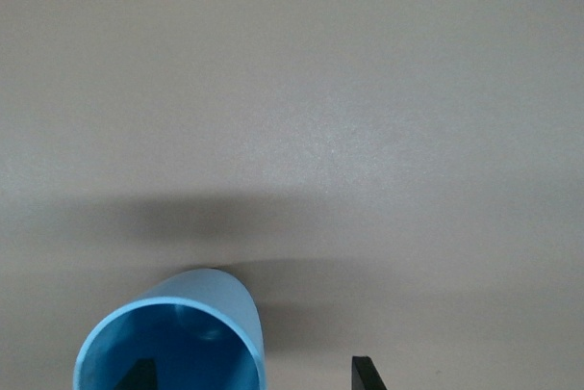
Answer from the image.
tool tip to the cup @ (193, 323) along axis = 8.6 centimeters.
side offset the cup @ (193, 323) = Left by 4.5 centimeters.
